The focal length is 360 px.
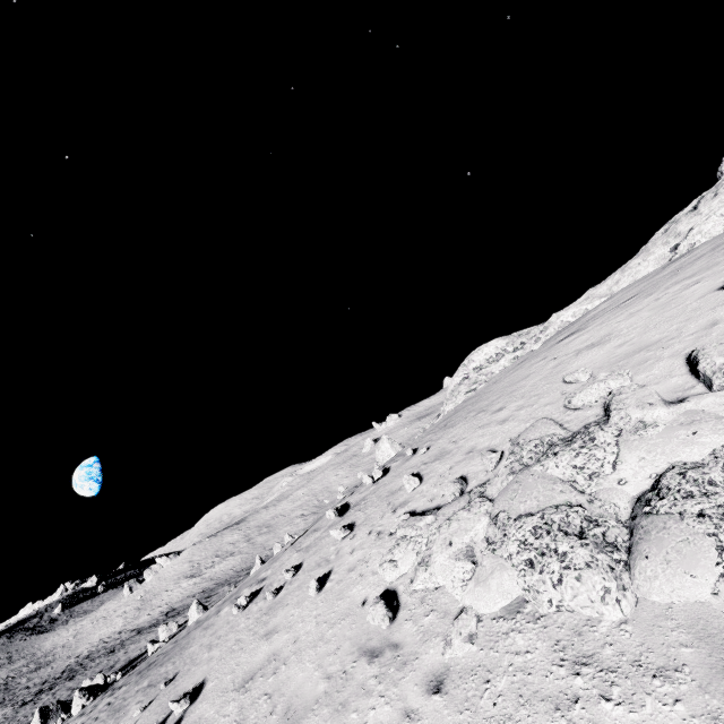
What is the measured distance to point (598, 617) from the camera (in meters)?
3.89

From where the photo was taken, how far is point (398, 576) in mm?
6684

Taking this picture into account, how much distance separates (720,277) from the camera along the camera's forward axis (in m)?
9.16

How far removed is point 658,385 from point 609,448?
233 cm

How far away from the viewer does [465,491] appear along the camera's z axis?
8.12m

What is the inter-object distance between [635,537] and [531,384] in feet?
24.7

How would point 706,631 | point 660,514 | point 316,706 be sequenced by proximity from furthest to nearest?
point 316,706, point 660,514, point 706,631

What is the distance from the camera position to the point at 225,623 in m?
10.8

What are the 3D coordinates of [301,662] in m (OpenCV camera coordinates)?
(-1.09, 5.41, 6.52)

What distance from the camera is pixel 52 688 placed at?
38781 mm

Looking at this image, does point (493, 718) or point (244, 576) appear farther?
point (244, 576)

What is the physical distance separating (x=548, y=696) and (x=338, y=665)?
3487 mm

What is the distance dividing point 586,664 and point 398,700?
2.35 m

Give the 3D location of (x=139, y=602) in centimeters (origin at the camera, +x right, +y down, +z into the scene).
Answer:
(-3823, 4134, 6225)

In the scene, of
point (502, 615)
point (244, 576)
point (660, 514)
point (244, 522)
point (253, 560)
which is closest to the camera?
point (660, 514)

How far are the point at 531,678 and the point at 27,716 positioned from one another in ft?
167

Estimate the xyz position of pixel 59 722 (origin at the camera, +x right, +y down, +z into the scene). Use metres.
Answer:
(-15.92, 18.96, 19.05)

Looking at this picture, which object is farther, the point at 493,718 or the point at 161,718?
the point at 161,718

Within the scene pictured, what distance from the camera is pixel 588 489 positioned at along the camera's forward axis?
5.50 metres

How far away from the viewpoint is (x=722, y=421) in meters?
4.84

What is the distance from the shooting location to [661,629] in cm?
354

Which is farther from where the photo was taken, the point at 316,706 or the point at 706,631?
the point at 316,706

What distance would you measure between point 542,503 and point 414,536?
104 inches
